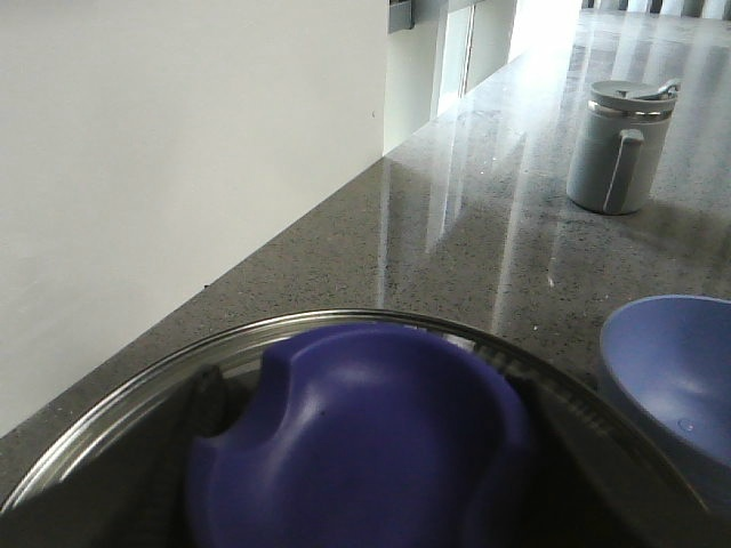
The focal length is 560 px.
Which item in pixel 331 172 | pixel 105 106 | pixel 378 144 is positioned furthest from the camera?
pixel 378 144

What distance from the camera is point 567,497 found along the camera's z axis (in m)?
0.076

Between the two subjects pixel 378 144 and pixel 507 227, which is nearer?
pixel 507 227

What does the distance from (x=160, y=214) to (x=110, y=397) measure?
0.708 ft

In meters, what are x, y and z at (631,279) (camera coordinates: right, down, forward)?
(0.234, 0.025, 0.502)

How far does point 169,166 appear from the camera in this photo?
39.1 centimetres

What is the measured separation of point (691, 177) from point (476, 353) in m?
0.602

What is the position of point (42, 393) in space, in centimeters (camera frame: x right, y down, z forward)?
(-19.8, 8.7, 34.8)

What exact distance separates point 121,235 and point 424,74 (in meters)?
1.308

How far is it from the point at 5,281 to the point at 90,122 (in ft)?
0.325

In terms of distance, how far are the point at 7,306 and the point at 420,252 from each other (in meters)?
0.329

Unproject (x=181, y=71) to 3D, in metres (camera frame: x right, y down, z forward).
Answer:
(-0.124, -0.120, 0.379)

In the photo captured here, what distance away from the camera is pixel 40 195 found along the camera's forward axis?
311 mm

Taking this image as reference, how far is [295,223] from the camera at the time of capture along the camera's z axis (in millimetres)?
562

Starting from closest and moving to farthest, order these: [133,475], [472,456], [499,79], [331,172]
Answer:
1. [133,475]
2. [472,456]
3. [331,172]
4. [499,79]

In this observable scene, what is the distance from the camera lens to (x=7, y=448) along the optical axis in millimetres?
319

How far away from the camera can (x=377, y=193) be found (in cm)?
63.0

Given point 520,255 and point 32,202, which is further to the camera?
point 520,255

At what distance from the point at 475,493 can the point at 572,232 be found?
0.526 meters

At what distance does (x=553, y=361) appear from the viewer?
1.324ft

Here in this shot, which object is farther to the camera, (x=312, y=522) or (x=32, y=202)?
(x=32, y=202)

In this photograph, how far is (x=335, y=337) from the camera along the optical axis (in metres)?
0.105

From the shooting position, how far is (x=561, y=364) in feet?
1.318
